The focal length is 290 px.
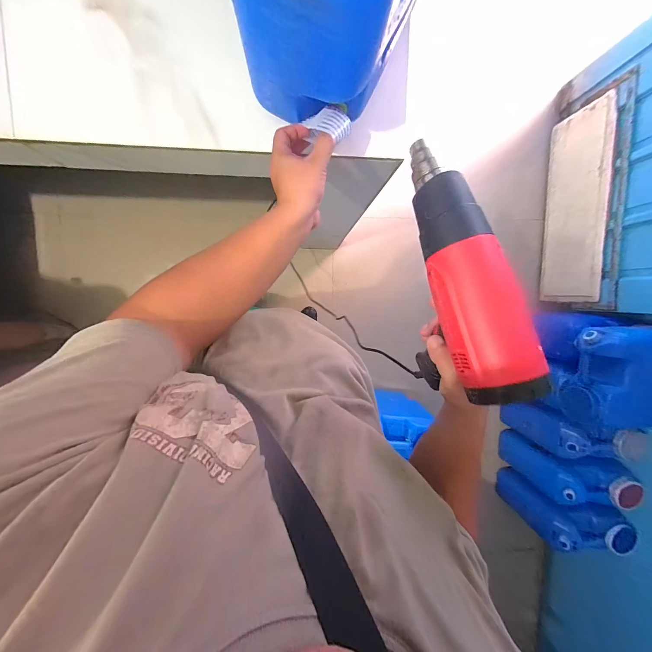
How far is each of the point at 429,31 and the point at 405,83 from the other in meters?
0.25

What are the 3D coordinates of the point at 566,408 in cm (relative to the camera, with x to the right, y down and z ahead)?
(92.2, 31.8, 110.6)

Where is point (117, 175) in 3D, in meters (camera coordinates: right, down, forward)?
(-0.936, -0.670, 1.281)

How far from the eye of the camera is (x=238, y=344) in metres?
0.36

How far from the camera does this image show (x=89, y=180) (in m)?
1.23

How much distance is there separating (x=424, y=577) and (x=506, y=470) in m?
1.61

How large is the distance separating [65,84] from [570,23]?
6.775 ft

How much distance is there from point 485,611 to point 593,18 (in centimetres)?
218.7

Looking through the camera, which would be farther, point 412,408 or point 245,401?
point 412,408

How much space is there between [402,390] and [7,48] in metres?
1.45

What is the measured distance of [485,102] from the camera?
5.619ft

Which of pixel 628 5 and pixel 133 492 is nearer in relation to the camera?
pixel 133 492

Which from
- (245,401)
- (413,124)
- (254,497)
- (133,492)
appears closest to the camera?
(133,492)

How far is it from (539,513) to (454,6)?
2617mm

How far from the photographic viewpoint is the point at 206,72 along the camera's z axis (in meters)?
0.44

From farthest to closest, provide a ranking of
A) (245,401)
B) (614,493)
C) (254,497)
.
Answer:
(614,493) → (245,401) → (254,497)

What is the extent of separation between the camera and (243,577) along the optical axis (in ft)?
0.51

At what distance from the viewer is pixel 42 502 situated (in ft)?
0.41

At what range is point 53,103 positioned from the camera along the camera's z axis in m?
0.43

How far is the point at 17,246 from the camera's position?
44.28 inches

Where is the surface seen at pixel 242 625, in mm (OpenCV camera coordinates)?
(-42, 149, 141)

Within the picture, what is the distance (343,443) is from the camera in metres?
0.27

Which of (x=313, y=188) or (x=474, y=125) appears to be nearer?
(x=313, y=188)
